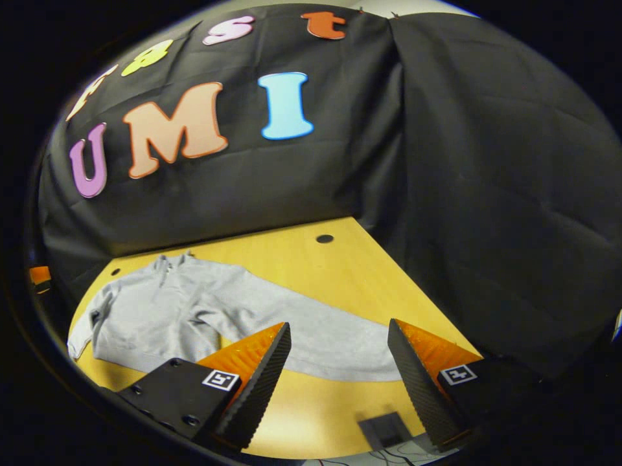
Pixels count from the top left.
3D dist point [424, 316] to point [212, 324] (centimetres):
39.1
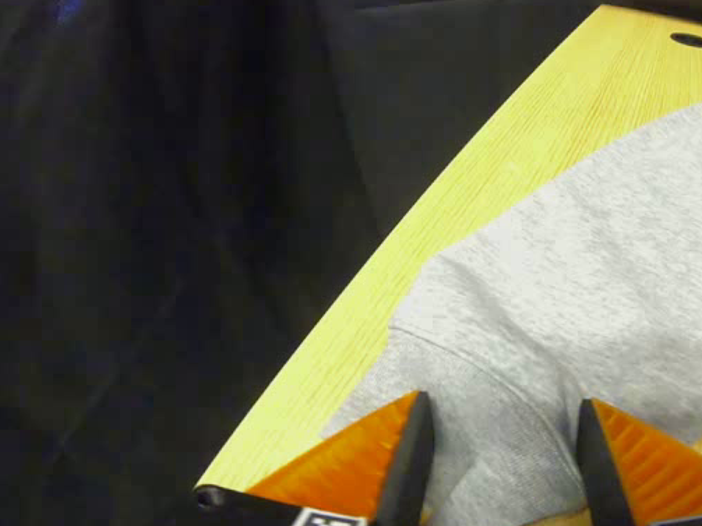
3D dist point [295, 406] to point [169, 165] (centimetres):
34.0
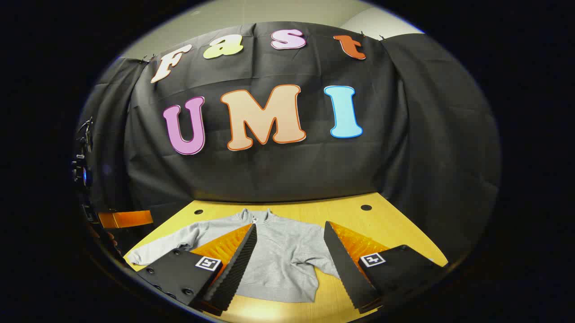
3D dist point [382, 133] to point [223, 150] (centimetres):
83.6
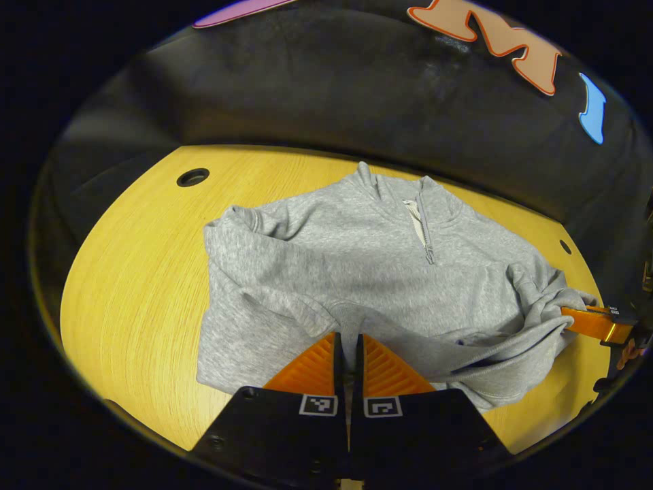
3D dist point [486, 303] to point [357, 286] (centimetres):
15.7
